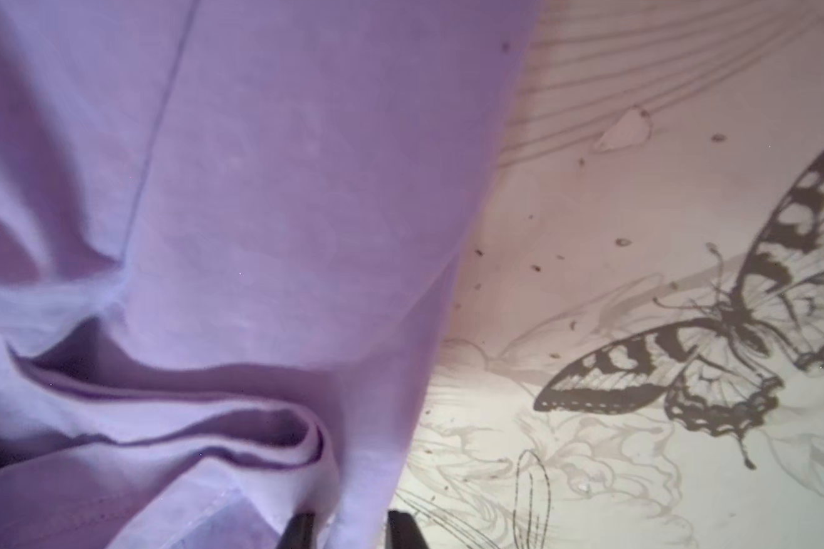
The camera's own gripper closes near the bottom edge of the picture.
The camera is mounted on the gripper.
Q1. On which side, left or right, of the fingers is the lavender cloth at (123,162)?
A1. left

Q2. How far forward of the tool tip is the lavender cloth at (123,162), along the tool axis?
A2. 1.6 cm

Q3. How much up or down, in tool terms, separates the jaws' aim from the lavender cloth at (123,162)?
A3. 7.4 cm up

